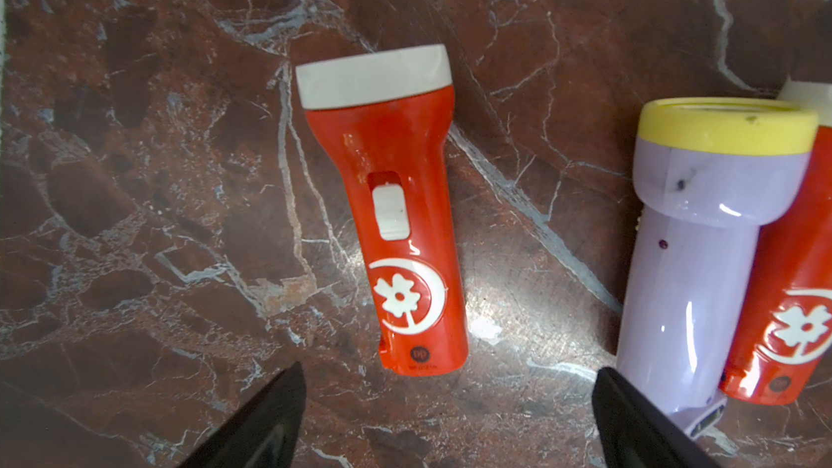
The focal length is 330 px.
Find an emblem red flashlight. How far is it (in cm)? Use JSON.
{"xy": [378, 99], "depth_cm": 9.0}
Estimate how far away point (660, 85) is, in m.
0.130
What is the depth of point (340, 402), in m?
0.178
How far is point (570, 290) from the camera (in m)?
0.156
